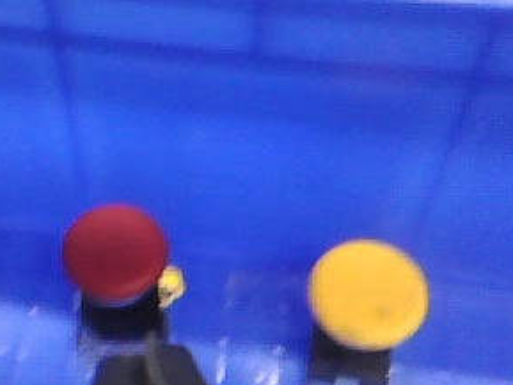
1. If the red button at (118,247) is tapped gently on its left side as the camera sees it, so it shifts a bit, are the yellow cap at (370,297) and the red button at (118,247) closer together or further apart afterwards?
closer together
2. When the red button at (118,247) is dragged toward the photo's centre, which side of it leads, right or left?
right
